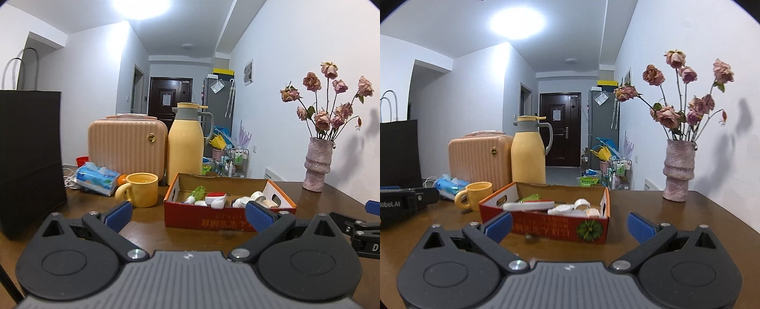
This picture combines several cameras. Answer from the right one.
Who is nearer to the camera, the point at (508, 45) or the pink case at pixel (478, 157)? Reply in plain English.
Between the point at (508, 45) and the pink case at pixel (478, 157), the lens is nearest to the pink case at pixel (478, 157).

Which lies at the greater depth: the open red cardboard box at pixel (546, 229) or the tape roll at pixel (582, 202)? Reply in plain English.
Between the open red cardboard box at pixel (546, 229) and the tape roll at pixel (582, 202), the more distant from the lens is the tape roll.

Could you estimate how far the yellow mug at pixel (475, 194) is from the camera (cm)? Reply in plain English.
The estimated depth of the yellow mug at pixel (475, 194) from the camera is 50.0 centimetres.

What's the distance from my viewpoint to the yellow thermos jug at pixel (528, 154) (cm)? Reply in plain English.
In this image, the depth of the yellow thermos jug at pixel (528, 154) is roughly 64.2 centimetres.

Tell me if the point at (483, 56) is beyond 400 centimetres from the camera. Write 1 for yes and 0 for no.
0

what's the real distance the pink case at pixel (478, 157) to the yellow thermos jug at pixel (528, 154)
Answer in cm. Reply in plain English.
The 3D distance between the pink case at pixel (478, 157) and the yellow thermos jug at pixel (528, 154) comes to 21.6 centimetres.

